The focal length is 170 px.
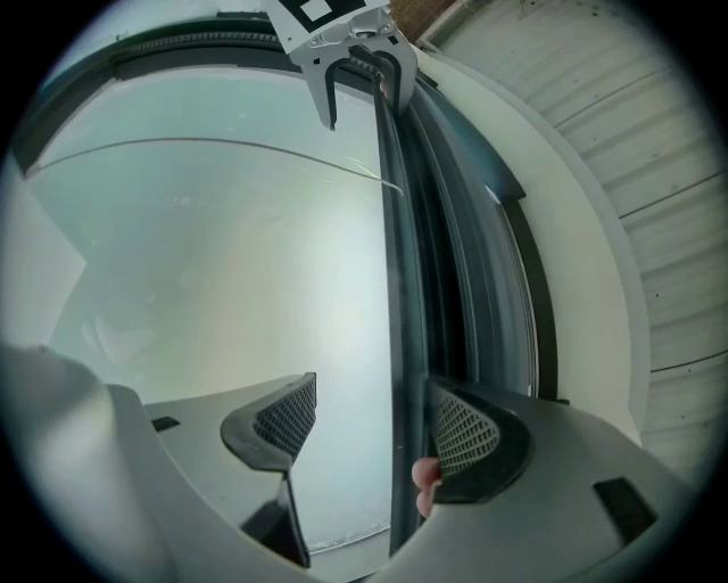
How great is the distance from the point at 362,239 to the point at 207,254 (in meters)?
0.15

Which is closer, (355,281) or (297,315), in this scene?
(297,315)

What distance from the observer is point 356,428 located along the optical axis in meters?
0.14

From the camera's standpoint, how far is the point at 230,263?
0.12 m

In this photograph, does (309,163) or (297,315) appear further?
(309,163)

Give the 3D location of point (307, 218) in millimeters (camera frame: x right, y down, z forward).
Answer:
(-59, -75, 161)

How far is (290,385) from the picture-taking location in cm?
8.4

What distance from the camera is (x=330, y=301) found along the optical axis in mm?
154

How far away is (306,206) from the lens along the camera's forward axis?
0.16 m

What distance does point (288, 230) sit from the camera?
0.15 meters

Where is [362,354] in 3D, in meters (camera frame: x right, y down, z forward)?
(-0.004, 0.059, 0.156)

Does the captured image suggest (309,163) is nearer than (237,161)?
No

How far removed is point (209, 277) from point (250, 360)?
7.2cm

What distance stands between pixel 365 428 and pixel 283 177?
0.28 m

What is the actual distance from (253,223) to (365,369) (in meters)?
0.17

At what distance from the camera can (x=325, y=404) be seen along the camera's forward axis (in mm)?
131

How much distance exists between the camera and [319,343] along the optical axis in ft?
0.46

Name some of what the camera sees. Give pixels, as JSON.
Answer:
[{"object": "pull bar", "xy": [402, 343]}]
